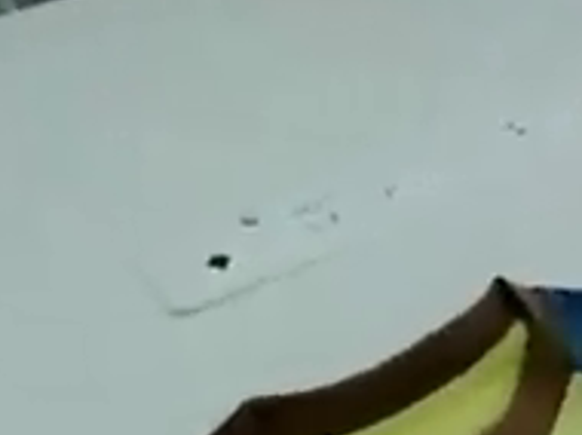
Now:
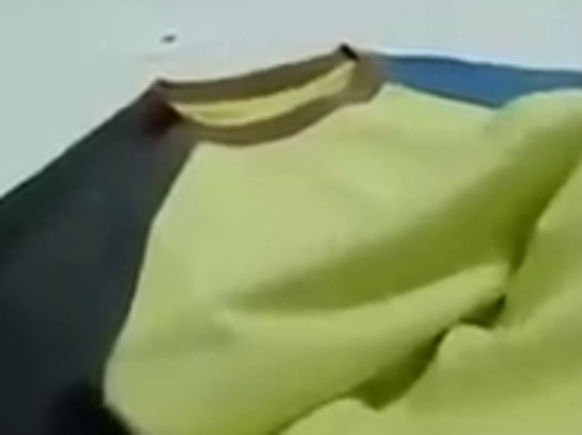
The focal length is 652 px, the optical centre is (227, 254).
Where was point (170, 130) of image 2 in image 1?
out of view
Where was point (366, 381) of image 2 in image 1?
out of view
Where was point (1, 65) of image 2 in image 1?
out of view
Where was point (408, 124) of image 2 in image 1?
out of view
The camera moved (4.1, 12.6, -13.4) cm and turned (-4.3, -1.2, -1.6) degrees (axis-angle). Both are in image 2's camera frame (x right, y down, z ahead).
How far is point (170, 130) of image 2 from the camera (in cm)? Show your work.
Same point in image 1: out of view, so can't triangulate
Depth by eye ≈ 31.8 cm
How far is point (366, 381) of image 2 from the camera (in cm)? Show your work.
Same point in image 1: out of view, so can't triangulate
Depth by eye ≈ 17.4 cm
